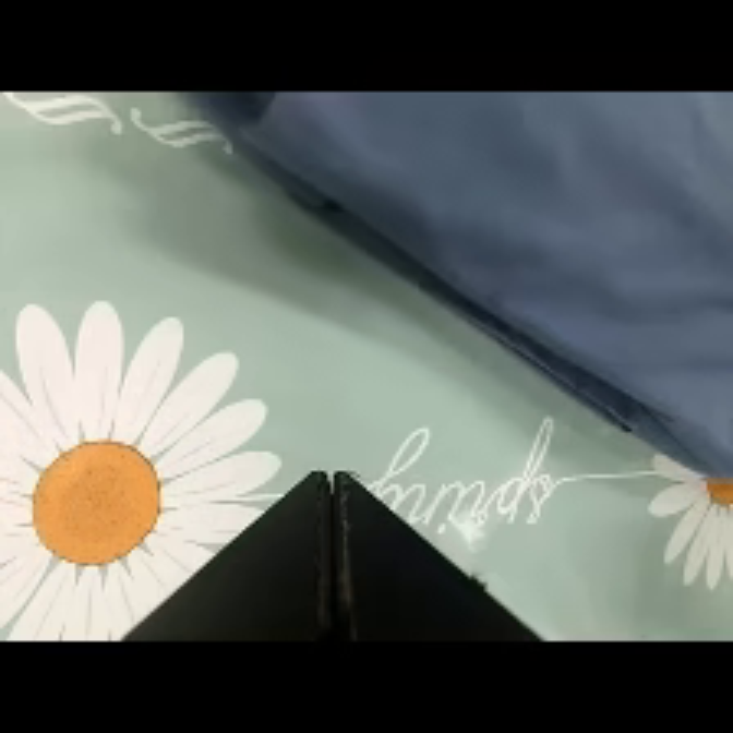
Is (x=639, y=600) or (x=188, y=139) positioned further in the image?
(x=639, y=600)

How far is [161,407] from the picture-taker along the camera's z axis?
0.24m

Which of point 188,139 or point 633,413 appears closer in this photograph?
point 188,139

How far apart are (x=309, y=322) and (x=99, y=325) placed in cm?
6.9

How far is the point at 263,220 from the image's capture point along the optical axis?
0.824 ft

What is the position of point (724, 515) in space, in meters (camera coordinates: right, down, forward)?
(0.193, 0.069, 0.395)

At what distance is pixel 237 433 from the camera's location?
9.92 inches

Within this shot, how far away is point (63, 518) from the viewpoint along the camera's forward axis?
226 mm

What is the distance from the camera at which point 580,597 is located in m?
0.35

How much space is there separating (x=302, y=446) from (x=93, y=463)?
70 millimetres

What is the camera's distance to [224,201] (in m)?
0.24

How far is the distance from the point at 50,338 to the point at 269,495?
0.09m

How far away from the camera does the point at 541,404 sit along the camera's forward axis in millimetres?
321

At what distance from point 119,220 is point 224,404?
0.06 metres

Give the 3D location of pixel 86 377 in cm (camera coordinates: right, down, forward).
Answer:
(-7.3, 0.0, 22.6)

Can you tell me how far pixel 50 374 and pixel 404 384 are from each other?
0.12 metres

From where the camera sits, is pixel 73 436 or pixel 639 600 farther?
pixel 639 600

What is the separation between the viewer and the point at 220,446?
24.9 cm

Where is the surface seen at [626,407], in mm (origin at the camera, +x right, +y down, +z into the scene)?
(120, 12, 331)

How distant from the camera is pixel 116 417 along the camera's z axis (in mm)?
231

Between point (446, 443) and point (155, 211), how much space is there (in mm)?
137
